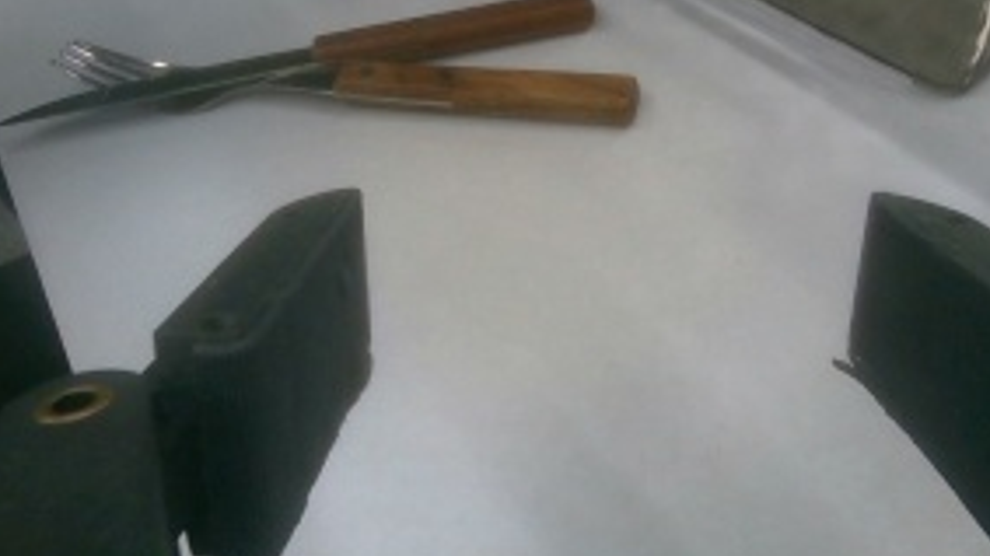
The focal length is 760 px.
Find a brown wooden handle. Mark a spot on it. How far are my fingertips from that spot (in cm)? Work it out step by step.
Where the fingertips would meet: at (601, 230), depth ≈ 11.2 cm
Brown wooden handle: at (554, 96), depth ≈ 23.4 cm
Ahead = object depth - fingertip depth = 23.4 - 11.2 = 12.2 cm
Right of the fingertips ≈ -0.5 cm
Down from the fingertips ≈ -3.4 cm
Total distance = √(ahead² + right² + down²) = √(12.2² + (-0.5)² + (-3.4)²) = 12.7 cm
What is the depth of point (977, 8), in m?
0.21
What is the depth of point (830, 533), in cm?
15.5
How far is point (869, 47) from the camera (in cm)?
23.9
